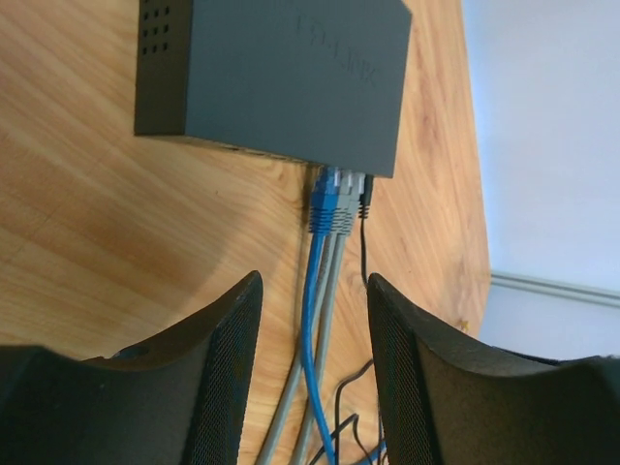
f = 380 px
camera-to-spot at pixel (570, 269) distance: 80.7 cm.
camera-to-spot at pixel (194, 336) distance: 8.6 cm.
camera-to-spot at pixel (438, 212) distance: 42.9 cm.
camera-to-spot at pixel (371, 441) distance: 34.5 cm.
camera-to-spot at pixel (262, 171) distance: 17.1 cm.
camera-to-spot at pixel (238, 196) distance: 16.0 cm.
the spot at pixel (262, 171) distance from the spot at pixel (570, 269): 86.1 cm.
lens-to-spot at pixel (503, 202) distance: 67.2 cm.
